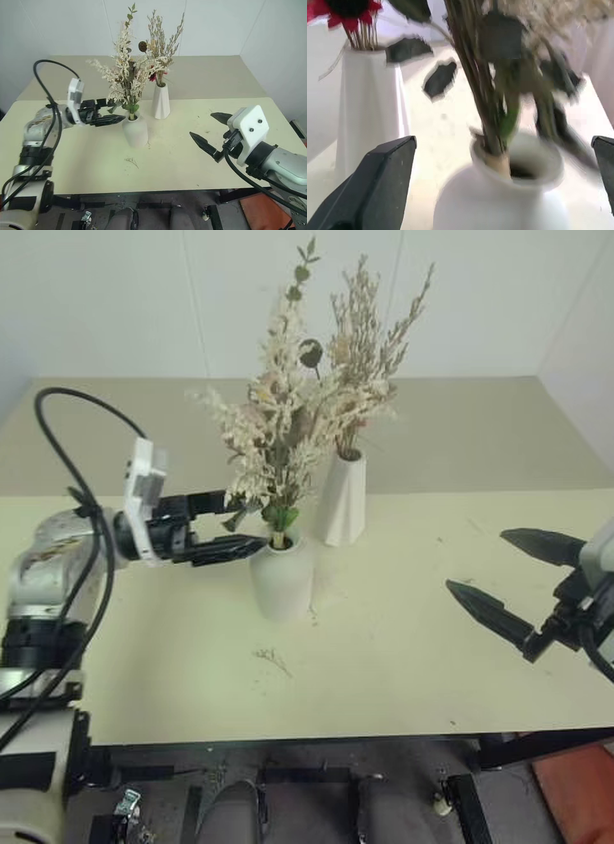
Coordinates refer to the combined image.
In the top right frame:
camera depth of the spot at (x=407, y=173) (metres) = 0.097
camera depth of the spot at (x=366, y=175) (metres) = 0.071
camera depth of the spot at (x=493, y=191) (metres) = 0.129
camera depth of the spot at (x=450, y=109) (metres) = 0.472
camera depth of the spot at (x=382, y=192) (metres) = 0.071
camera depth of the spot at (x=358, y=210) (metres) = 0.061
